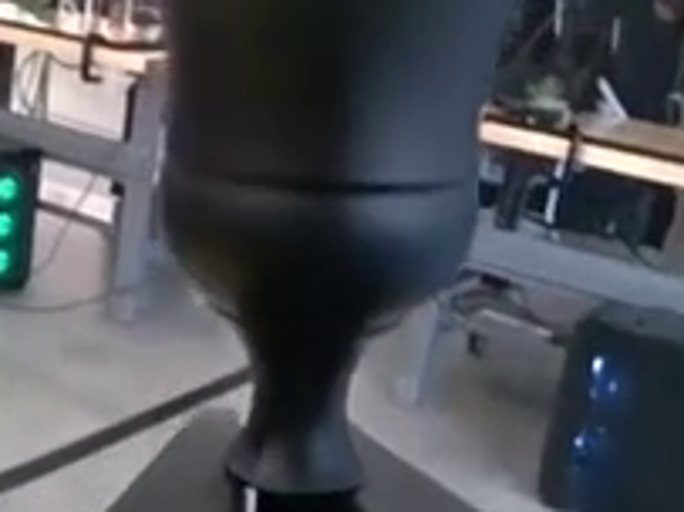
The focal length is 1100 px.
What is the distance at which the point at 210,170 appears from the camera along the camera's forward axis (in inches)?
3.30

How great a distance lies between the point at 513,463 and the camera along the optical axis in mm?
2859

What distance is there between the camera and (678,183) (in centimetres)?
265.9

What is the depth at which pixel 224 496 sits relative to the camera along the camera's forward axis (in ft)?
0.275

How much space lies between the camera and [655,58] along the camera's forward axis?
3.299 metres

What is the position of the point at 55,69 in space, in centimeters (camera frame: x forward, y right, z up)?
(373.1, -100.6, 65.5)

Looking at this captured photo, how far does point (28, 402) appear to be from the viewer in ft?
8.934

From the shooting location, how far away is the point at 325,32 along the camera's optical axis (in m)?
0.079

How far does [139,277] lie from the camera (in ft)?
11.575

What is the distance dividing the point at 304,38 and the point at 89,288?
362.7 centimetres

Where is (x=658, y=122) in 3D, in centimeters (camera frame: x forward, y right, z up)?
(317.2, 85.0, 36.5)

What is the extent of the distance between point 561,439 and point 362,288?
267.0 centimetres

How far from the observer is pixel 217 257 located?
0.280 ft

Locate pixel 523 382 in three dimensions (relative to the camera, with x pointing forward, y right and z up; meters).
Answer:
(3.412, 0.530, -0.381)
